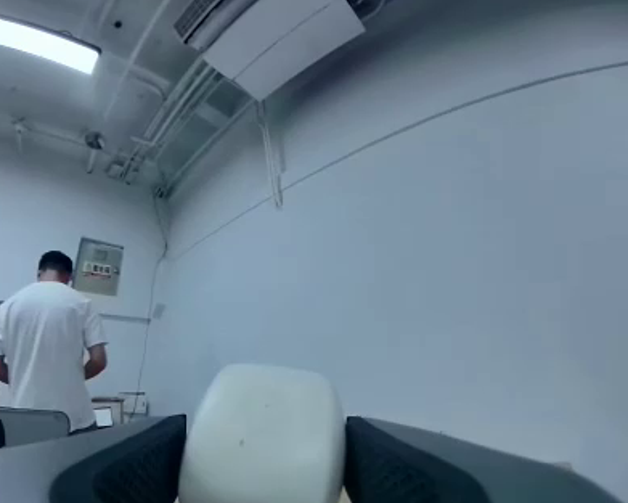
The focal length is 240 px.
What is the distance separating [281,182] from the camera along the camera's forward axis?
1451mm

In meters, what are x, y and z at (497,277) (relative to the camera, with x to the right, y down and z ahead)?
(0.596, 0.058, 0.724)

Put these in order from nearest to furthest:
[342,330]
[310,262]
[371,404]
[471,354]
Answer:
[471,354], [371,404], [342,330], [310,262]

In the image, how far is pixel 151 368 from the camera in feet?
5.829

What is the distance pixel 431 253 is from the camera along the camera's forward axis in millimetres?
872

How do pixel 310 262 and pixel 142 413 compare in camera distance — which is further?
pixel 142 413

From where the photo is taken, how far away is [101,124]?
1.446 meters

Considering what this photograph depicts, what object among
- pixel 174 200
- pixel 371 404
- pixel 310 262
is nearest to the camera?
pixel 371 404

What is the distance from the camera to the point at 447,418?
2.122 feet

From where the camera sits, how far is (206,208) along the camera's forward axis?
75.15 inches

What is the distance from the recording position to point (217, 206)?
1.813 m

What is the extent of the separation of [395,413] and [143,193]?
9.257 feet

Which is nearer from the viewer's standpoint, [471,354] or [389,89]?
[471,354]

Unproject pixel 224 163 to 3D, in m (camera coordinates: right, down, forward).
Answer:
(-0.723, -0.762, 1.952)

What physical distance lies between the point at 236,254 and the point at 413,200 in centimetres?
105.2

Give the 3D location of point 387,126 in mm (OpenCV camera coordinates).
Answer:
(357, -597, 1146)

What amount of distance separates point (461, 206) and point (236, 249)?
1229 millimetres

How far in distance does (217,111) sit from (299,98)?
69.6 cm

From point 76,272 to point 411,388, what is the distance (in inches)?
98.82

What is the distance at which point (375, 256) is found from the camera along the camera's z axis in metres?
0.989

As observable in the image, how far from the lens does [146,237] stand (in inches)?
83.77

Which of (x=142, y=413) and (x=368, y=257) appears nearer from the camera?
(x=368, y=257)

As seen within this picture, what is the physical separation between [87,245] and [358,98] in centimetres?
237.8
